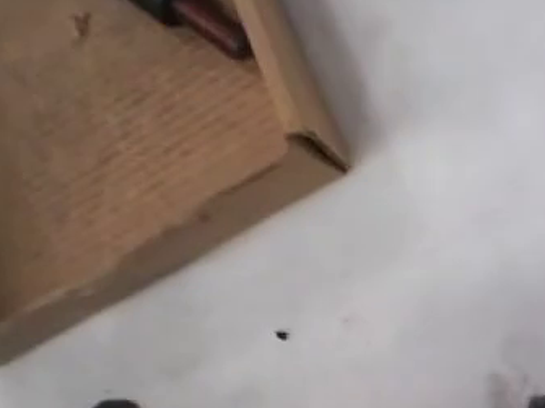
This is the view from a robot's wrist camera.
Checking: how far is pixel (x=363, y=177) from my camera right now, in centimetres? 24.5 cm.
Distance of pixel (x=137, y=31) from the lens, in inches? 11.1 in.
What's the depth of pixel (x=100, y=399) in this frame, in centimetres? 27.2 cm.
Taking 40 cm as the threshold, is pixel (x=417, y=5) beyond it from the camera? No.
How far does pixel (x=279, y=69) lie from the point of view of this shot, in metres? 0.218 m.
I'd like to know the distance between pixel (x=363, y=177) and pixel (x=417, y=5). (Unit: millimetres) 55 mm.
